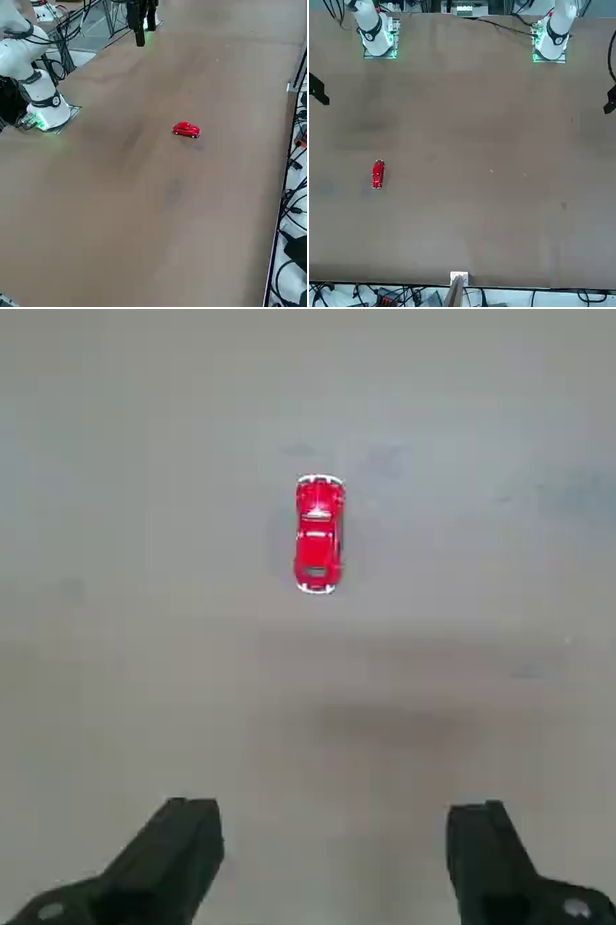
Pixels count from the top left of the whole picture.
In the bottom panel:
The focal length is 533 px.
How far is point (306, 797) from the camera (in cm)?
59.6
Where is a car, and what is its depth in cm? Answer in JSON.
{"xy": [319, 534], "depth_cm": 51.0}
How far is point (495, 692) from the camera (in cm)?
56.4
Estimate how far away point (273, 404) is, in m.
0.52
